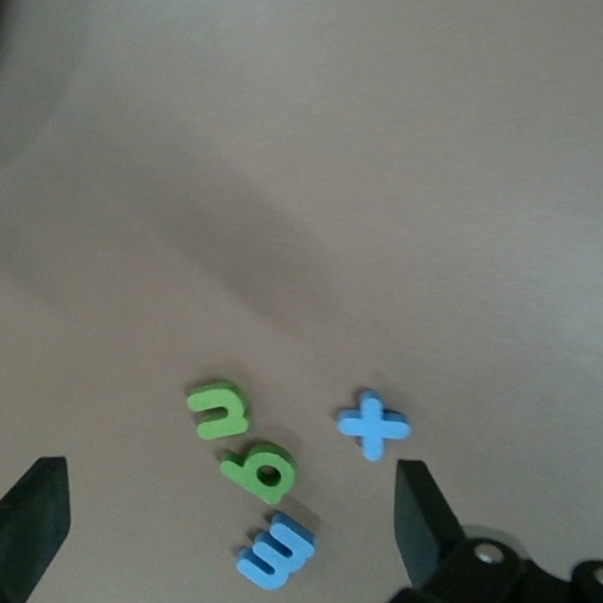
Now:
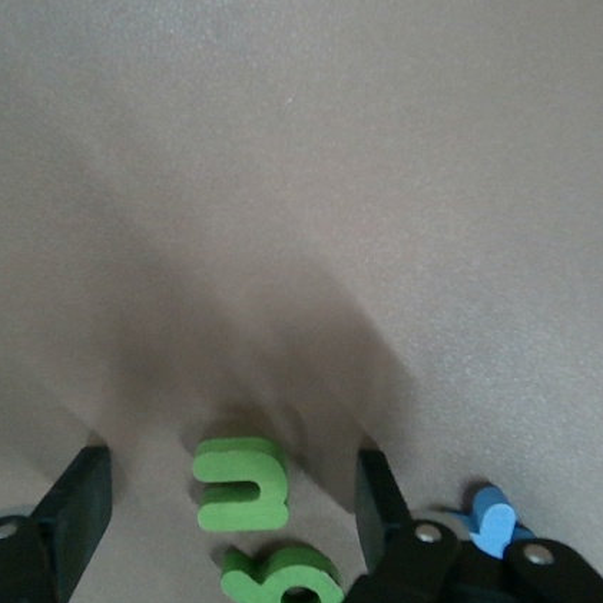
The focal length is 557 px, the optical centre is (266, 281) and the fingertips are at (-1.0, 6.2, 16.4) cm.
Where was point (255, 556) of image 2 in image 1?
[240, 453]
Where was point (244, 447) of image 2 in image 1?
[215, 388]
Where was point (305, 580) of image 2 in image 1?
[269, 460]
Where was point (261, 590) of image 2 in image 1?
[243, 470]
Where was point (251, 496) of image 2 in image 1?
[223, 415]
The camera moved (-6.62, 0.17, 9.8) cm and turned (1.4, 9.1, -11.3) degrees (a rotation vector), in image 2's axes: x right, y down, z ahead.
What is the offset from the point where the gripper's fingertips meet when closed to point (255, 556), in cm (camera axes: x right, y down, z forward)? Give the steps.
Same point in image 1: (240, 453)
Lens distortion: small
Corrected for the turn = (240, 453) rotated by (-1.4, -9.1, 11.3) degrees = (114, 455)
Parallax in x = 114 - 255 = -141 px
Pixels from centre = 114 - 266 = -152 px
Depth = (focal length * move right - pixels from centre * move ahead) / parallax = (557 * (-6.62) - (-152) * 9.8) / (-141) = (-3687.34 - (-1489.6)) / (-141) = -2197.74 / (-141) = 15.6 cm
Right of the camera = (x - centre x) * depth / focal length = (255 - 266) * 15.6 / 557 = -0.3 cm
Down from the camera = (y - centre y) * depth / focal length = (556 - 281) * 15.6 / 557 = 7.7 cm
From the fingertips = (right, down, depth) - fingertips = (-0.3, 7.7, 15.6) - (-1.0, 6.2, 16.4) = (0.7, 1.5, -0.8) cm
Would closing now pinch that exact spot? maybe
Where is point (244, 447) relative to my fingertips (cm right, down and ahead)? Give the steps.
Same point in image 1: (215, 388)
Lens distortion: small
Corrected for the turn = (215, 388) rotated by (-1.4, -9.1, 11.3) degrees = (101, 384)
Parallax in x = 101 - 244 = -143 px
Pixels from centre = 101 - 266 = -165 px
Depth = (focal length * move right - pixels from centre * move ahead) / parallax = (557 * (-6.62) - (-165) * 9.8) / (-143) = (-3687.34 - (-1617)) / (-143) = -2070.34 / (-143) = 14.5 cm
Right of the camera = (x - centre x) * depth / focal length = (244 - 266) * 14.5 / 557 = -0.6 cm
Down from the camera = (y - centre y) * depth / focal length = (447 - 281) * 14.5 / 557 = 4.3 cm
From the fingertips = (right, down, depth) - fingertips = (-0.6, 4.3, 14.5) - (-1.0, 6.2, 16.4) = (0.4, -1.9, -1.9) cm
Would closing now pinch that exact spot? no
